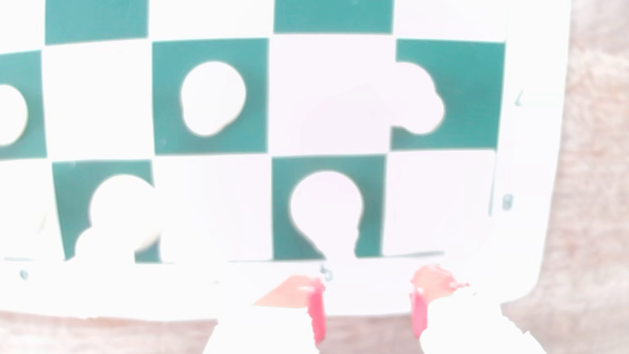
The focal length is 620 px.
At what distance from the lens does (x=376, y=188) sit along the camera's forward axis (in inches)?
7.71

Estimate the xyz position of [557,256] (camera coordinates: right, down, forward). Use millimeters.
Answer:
(90, 30, 211)

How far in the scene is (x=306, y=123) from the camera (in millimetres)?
188

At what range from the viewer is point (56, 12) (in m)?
0.169

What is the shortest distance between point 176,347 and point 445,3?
0.150m

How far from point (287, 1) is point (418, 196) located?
0.076 meters

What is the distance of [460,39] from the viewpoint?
0.184m

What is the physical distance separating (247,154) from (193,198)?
23mm

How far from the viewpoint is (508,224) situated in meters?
0.204

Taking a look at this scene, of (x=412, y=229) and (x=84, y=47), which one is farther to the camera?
(x=412, y=229)

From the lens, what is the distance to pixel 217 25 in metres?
0.176

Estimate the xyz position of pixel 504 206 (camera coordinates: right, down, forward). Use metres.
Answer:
(0.065, 0.010, 0.202)

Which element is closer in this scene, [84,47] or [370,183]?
[84,47]

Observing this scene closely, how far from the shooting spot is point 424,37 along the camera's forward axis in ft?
0.600

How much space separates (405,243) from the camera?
20.3cm

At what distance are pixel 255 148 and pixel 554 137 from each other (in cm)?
10.0

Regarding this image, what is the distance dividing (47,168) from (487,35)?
150 mm

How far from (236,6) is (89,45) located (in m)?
0.048

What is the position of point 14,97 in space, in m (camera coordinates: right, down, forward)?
(-0.099, -0.025, 0.173)

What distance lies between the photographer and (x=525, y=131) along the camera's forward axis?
0.638 feet

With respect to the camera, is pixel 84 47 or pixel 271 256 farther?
pixel 271 256
